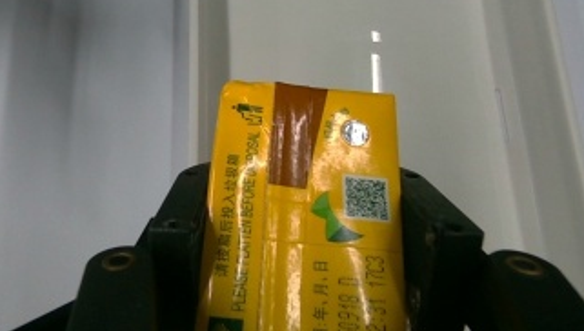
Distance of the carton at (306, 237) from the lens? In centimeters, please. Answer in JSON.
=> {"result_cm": 7.9}
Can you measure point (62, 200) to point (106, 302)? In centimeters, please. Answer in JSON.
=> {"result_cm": 20.1}
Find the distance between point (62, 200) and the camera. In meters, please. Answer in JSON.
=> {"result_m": 0.224}
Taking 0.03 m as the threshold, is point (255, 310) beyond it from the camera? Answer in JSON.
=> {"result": true}
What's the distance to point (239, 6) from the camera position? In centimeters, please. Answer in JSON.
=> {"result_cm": 26.7}
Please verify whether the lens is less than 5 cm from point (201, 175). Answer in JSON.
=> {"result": false}
